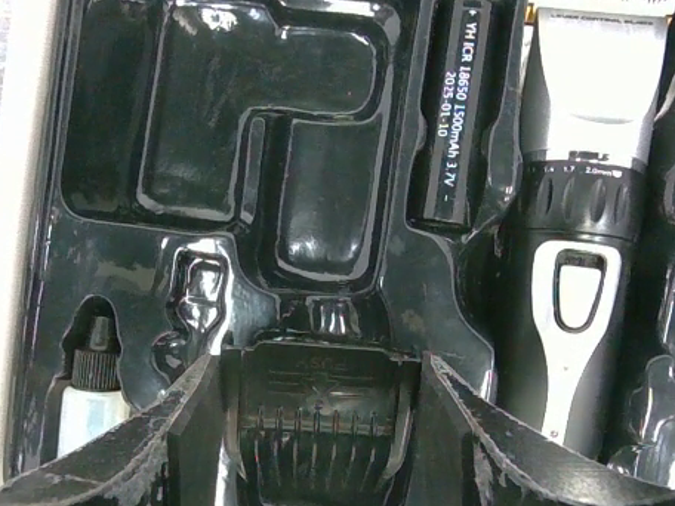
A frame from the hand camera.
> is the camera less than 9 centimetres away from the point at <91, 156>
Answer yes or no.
No.
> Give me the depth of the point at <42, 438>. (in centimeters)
17.3
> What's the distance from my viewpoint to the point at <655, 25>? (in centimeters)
17.4
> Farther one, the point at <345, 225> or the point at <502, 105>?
point at <345, 225>
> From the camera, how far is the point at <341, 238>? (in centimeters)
20.1
